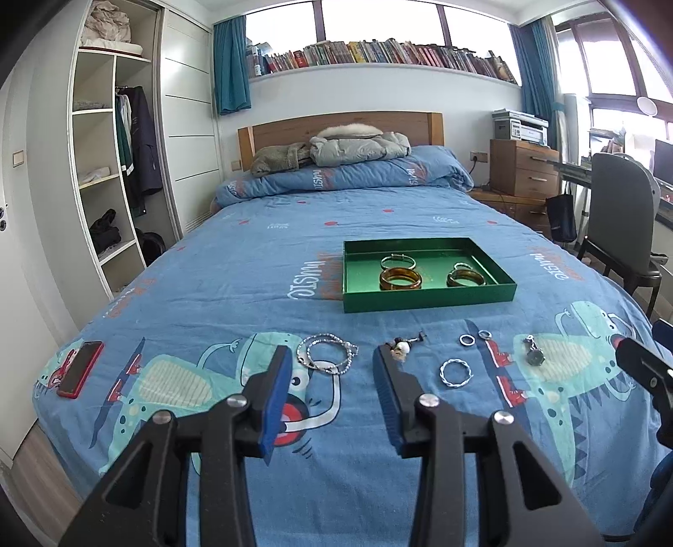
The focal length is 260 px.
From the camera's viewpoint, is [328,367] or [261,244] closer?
[328,367]

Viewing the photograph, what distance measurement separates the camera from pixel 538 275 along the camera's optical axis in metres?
0.429

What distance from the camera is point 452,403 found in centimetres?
24.0

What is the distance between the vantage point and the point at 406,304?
38.3 centimetres

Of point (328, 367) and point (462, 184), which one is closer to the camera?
point (328, 367)

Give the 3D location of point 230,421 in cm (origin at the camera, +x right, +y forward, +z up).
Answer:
(-3.1, 6.5, -4.1)

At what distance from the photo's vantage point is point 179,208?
4.503 feet

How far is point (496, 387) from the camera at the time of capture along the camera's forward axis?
243 mm

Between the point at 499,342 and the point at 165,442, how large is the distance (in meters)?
0.374

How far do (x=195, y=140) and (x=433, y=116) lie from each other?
5.778ft

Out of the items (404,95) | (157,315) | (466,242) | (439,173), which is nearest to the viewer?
(157,315)

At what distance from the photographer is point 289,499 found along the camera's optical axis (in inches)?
6.86

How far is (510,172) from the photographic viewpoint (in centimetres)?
146.2

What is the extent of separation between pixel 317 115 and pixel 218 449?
203.7 centimetres

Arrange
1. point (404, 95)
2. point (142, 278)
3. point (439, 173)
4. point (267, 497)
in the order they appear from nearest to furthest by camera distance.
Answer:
point (267, 497) < point (142, 278) < point (439, 173) < point (404, 95)

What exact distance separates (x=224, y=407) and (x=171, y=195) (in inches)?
65.38

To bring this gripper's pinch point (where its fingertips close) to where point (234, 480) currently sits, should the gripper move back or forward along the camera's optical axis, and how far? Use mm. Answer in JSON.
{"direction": "back", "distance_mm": 86}

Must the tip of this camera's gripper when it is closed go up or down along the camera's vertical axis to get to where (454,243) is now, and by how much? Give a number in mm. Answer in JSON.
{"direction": "up", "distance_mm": 128}

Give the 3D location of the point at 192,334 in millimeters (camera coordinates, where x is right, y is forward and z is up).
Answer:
(-237, 385, -86)

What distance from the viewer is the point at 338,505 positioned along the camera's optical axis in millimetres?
167

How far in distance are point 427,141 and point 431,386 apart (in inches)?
75.44

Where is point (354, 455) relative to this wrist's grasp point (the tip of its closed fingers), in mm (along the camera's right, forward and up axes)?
(21, 80, -132)

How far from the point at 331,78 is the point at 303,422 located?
2.119m

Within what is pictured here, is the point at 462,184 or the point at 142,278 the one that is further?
the point at 462,184

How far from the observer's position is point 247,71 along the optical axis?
144.3cm

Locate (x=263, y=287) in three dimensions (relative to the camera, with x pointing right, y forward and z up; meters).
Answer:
(-0.136, 0.491, -0.008)

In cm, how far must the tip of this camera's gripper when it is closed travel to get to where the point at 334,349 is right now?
21.4
